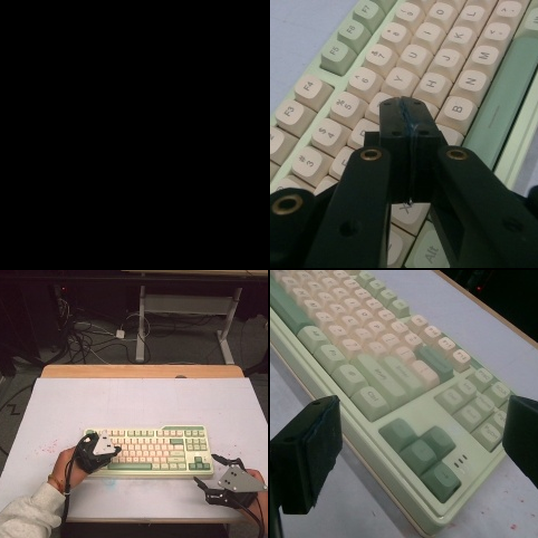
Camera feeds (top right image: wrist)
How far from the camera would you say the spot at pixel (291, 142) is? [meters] 0.133 m
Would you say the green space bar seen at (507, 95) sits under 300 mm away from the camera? yes
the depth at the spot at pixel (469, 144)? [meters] 0.122 m
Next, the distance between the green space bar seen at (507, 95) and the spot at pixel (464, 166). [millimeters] 73 mm
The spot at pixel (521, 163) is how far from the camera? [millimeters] 123 mm
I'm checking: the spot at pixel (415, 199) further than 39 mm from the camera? yes
